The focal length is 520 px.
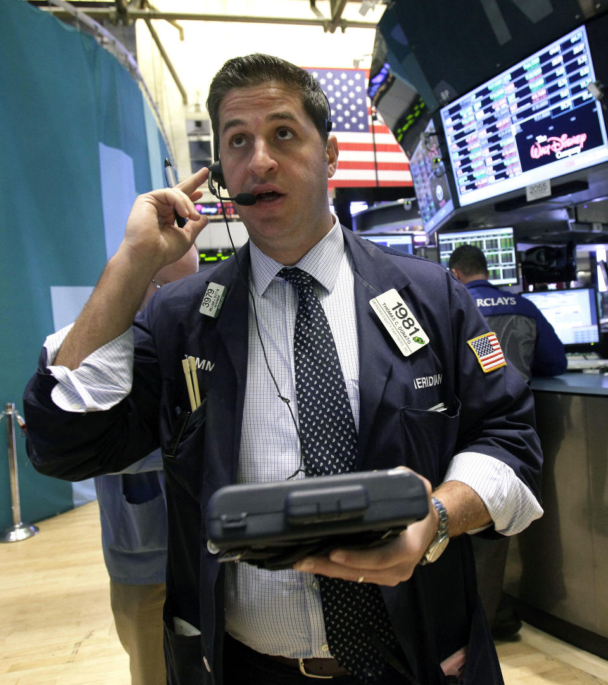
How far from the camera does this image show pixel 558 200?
3.16 metres

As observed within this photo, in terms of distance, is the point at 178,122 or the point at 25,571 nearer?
the point at 25,571

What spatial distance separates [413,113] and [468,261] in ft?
5.27

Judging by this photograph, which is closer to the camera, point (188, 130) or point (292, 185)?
point (292, 185)

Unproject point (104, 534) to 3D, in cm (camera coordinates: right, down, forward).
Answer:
(-62, 59, 161)

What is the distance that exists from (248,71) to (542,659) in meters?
2.69

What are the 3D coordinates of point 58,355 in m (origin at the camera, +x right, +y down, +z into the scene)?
(-0.48, 0.03, 1.01)

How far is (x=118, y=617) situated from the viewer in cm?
167

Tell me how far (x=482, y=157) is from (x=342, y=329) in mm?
2599

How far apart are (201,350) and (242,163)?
0.40 meters

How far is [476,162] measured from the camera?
3.28m

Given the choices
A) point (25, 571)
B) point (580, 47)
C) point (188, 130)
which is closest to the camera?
point (580, 47)

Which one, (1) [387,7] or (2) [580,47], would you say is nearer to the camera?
(2) [580,47]

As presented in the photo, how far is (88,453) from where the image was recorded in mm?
1012

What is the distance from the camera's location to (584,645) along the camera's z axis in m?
2.43

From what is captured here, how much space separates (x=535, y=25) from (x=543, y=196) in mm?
828

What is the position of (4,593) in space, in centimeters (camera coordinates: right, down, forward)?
(-182, 152, 316)

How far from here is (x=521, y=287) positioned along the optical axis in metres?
4.08

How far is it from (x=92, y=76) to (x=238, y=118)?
4.41m

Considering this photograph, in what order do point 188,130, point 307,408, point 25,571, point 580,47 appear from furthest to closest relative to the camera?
1. point 188,130
2. point 25,571
3. point 580,47
4. point 307,408

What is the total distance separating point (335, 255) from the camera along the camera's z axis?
3.81 ft

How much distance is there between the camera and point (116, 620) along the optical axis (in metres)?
1.68

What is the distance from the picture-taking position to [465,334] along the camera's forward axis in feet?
3.51
